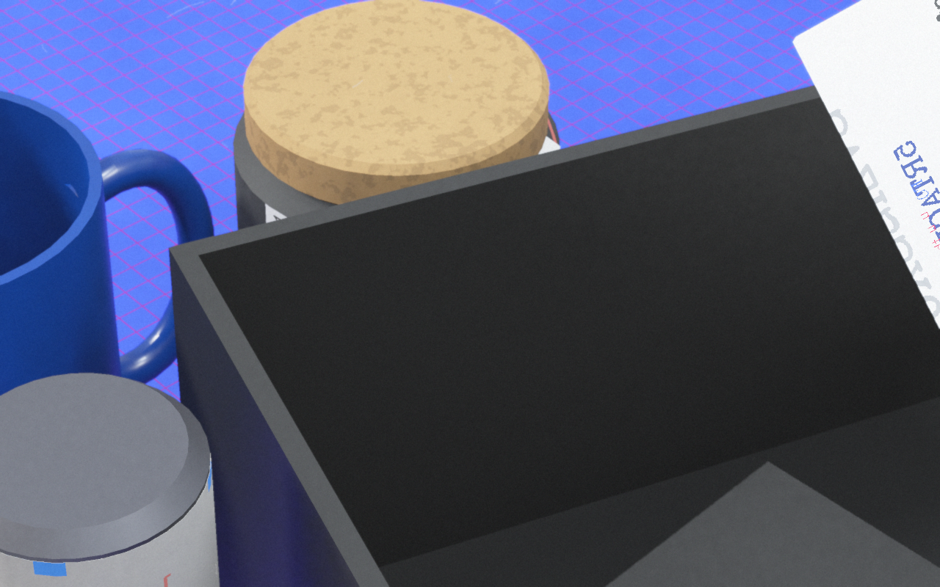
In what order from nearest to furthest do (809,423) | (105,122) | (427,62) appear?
1. (427,62)
2. (809,423)
3. (105,122)

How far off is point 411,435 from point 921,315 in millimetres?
151

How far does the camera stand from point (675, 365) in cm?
64.7

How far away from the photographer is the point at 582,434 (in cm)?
64.8

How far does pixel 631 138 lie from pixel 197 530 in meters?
0.165

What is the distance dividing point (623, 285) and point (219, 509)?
118 mm

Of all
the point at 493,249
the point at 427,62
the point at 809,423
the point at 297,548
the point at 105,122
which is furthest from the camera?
the point at 105,122

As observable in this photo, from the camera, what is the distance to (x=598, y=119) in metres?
0.809

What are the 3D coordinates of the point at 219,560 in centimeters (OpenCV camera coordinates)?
(-6.0, 6.4, 59.4)

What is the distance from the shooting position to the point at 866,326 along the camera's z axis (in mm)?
670

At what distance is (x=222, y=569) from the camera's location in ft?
1.944

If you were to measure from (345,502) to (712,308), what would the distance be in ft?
0.350

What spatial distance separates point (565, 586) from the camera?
25.28 inches

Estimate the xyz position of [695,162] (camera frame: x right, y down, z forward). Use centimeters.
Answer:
(5.5, -3.2, 60.6)

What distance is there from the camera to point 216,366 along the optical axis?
1.790ft

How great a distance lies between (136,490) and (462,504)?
0.584 ft

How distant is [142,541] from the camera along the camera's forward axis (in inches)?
18.66

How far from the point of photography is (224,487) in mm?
568

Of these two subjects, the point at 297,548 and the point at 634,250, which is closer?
the point at 297,548

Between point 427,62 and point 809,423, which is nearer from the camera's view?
point 427,62

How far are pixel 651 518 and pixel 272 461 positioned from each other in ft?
0.559

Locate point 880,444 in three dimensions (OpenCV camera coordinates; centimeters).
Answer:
(11.3, 4.2, 68.6)
